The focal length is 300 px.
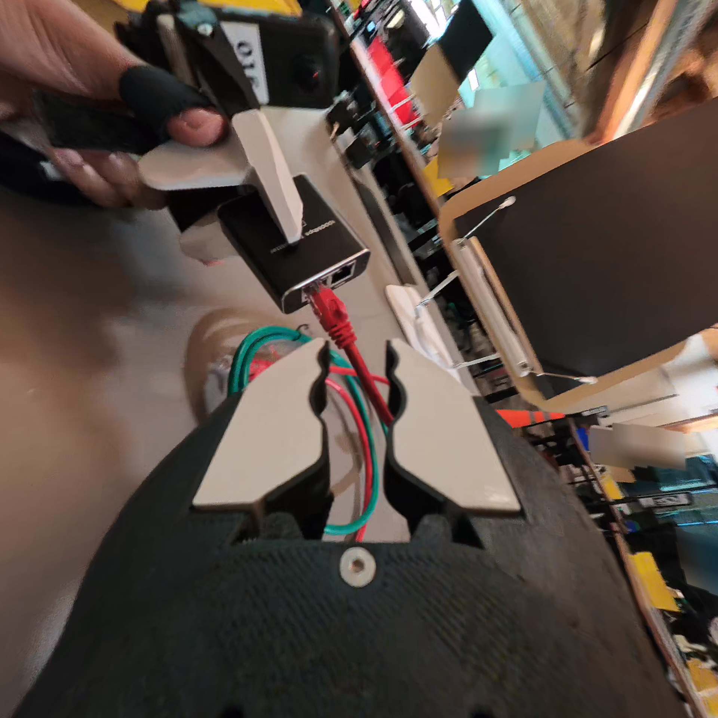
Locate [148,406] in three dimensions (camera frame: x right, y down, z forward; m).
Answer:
(-0.115, 0.026, 0.165)

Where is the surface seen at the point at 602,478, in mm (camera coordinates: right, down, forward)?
(3077, 1509, 3804)

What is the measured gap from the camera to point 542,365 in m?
0.417

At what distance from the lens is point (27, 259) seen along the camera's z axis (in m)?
0.150

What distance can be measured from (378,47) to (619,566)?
3.818 meters

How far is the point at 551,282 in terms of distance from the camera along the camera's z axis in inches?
16.44

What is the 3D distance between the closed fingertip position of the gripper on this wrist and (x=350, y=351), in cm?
0.7

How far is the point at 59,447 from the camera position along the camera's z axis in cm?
13.2

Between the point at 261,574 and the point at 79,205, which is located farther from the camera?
the point at 79,205

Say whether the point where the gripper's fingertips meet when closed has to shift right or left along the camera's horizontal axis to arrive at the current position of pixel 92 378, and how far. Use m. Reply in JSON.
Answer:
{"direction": "left", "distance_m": 0.133}

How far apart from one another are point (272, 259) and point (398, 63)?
3.364 meters

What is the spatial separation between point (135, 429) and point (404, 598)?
0.165m

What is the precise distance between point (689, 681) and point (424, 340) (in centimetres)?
255.1

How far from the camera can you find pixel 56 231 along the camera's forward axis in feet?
0.544

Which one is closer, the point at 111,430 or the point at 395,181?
the point at 111,430

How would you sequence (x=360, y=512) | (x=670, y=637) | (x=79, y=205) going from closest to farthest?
(x=79, y=205) → (x=360, y=512) → (x=670, y=637)

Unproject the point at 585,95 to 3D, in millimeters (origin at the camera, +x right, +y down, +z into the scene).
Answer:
(3071, -3578, 4086)

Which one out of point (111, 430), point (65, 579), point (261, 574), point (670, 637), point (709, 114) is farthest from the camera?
point (670, 637)

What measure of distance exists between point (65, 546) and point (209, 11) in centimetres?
23.9

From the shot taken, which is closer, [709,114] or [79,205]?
[79,205]

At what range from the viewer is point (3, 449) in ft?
0.391

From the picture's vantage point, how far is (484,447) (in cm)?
7.8

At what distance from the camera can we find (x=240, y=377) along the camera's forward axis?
0.196 meters

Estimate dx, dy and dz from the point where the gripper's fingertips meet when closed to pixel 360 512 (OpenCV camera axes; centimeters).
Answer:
(0.2, 13.8, 11.1)

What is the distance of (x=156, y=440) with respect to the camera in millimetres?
162

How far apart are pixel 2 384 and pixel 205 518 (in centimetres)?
13.7

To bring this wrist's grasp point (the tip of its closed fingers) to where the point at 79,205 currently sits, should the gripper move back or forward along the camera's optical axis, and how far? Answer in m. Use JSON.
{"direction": "forward", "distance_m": 0.034}
